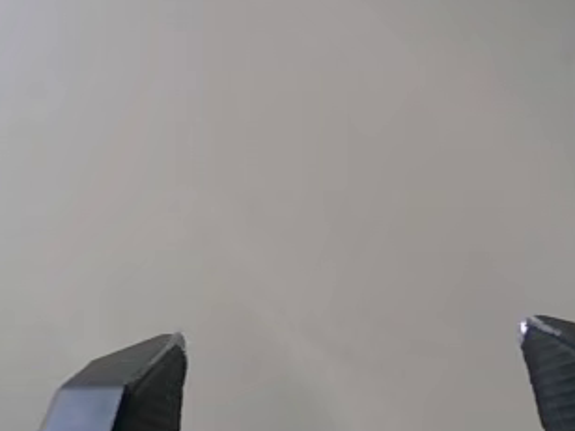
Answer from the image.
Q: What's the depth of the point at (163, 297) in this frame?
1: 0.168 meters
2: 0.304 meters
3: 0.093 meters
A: 1
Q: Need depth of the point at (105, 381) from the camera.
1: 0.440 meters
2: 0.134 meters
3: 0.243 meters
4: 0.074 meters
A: 4
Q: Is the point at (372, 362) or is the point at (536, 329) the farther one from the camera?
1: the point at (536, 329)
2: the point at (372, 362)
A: 2
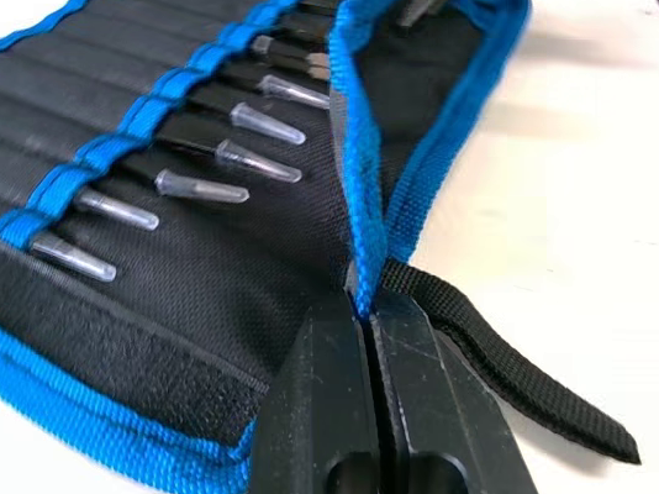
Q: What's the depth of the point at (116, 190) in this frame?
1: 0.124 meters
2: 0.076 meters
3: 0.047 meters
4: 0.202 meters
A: 1
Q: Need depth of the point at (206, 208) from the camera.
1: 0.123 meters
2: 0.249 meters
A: 1
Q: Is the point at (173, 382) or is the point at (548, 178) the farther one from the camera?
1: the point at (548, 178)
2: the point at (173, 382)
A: 1
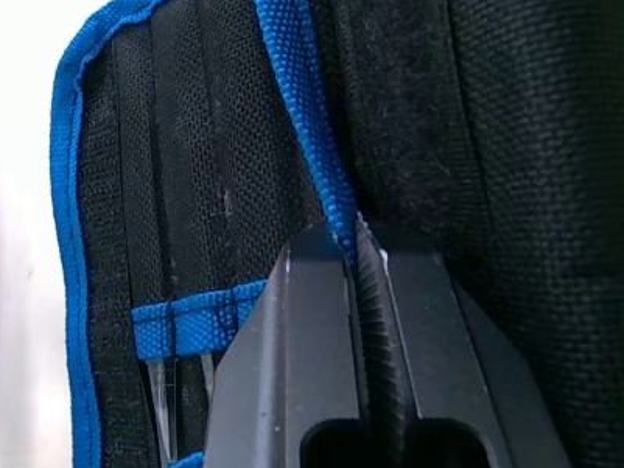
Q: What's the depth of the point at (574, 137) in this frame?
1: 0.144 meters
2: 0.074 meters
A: 2
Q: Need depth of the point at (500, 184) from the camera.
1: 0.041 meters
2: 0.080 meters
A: 2
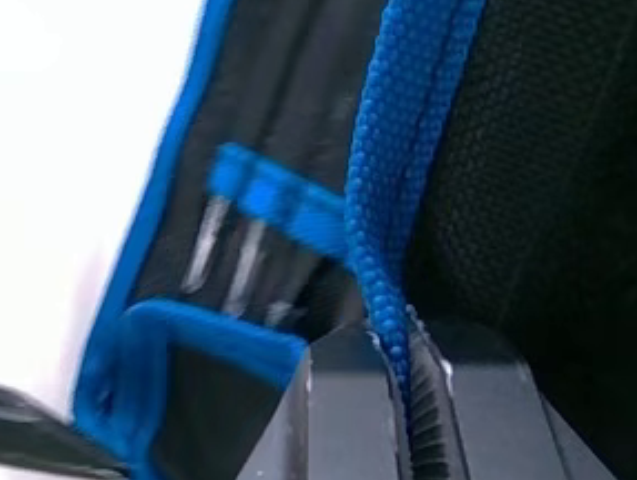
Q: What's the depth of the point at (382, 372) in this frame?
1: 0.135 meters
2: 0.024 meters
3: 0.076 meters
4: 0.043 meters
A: 3
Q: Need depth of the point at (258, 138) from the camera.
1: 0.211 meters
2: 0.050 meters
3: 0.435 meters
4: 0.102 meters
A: 1
